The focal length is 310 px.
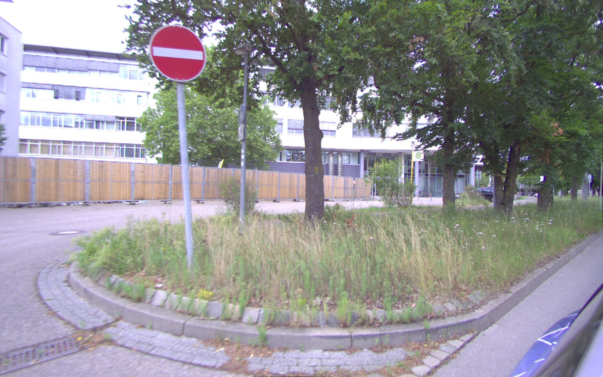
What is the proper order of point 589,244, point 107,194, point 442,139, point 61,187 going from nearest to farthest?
point 589,244 → point 442,139 → point 61,187 → point 107,194

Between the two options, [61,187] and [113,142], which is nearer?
[61,187]

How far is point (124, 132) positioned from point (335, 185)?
31166 mm

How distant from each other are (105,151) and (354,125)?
3934 cm

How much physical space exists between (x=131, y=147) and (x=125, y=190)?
2960cm

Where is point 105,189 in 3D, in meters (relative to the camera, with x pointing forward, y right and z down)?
(15.75, -9.70, 0.23)

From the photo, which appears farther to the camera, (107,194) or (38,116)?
(38,116)

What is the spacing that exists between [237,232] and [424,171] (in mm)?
52074

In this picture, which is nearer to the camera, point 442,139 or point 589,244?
point 589,244

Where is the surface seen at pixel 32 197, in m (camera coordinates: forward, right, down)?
(13.79, -11.71, 0.54)

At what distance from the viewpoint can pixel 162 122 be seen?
2719 centimetres

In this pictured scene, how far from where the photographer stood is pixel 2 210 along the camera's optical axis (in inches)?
503

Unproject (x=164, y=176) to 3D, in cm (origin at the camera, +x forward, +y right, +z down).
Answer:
(1775, -756, -48)

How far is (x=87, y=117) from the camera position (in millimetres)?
41129

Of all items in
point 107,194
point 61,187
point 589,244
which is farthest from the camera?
point 107,194

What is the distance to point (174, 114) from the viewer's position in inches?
1075

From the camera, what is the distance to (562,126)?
9.61m

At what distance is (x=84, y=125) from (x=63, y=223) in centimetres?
3884

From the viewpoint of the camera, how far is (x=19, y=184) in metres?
13.6

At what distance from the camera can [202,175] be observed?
19.2m

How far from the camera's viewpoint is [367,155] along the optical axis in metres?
49.4

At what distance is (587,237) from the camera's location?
28.8 feet

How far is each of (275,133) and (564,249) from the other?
26438 mm
